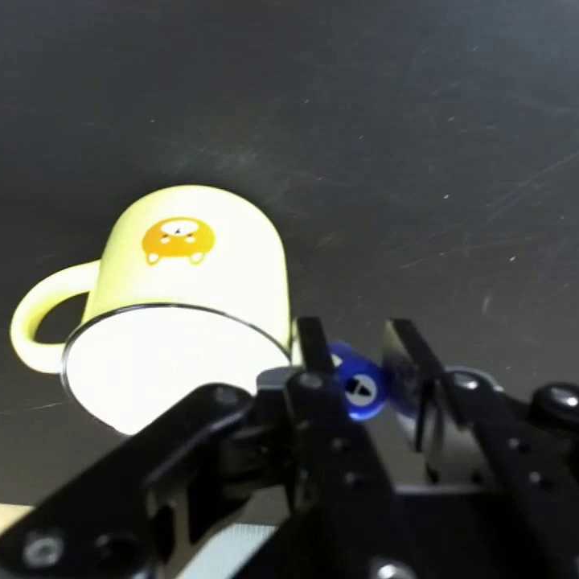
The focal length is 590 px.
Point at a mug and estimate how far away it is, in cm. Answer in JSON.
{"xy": [186, 322], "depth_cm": 20.7}
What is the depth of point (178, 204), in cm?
25.4
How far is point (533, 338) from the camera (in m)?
0.343
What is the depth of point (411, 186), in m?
0.271
